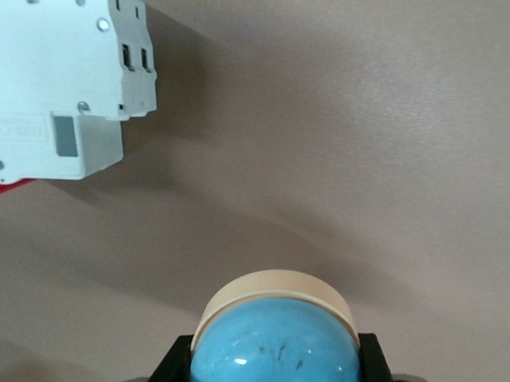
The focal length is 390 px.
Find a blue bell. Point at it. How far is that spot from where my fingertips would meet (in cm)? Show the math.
Where the fingertips would meet: at (276, 350), depth ≈ 16.4 cm
Blue bell: at (275, 370), depth ≈ 11.6 cm
Ahead = object depth - fingertip depth = 11.6 - 16.4 = -4.8 cm
Right of the fingertips ≈ 0.3 cm
Down from the fingertips ≈ -1.1 cm
Total distance = sqrt(ahead^2 + right^2 + down^2) = sqrt((-4.8)^2 + 0.3^2 + (-1.1)^2) = 4.9 cm
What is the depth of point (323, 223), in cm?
18.6
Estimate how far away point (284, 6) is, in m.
0.157
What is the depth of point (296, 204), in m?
0.183
